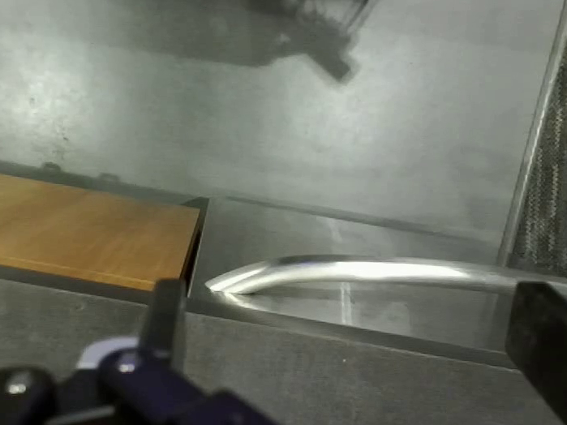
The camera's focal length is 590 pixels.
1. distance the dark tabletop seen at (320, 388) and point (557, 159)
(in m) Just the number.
1.10
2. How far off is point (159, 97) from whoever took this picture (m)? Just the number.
1.30
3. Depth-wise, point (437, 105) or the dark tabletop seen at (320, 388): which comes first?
dark tabletop seen at (320, 388)
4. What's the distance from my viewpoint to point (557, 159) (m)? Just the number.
1.35
